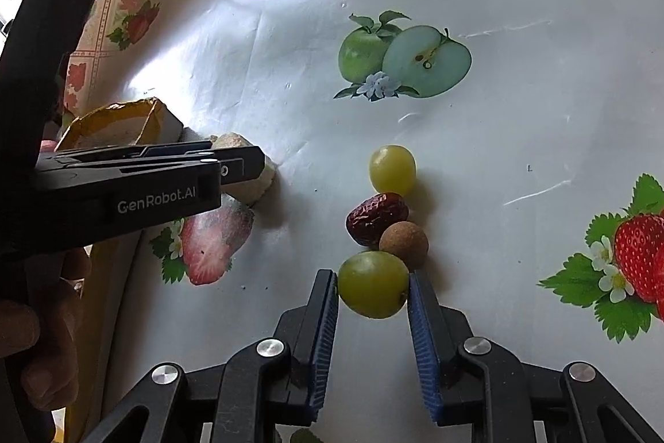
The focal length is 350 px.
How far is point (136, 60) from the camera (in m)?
0.351
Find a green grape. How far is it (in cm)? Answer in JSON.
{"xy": [371, 277], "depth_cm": 11.5}
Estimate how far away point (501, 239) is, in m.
0.150
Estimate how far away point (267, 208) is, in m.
0.206
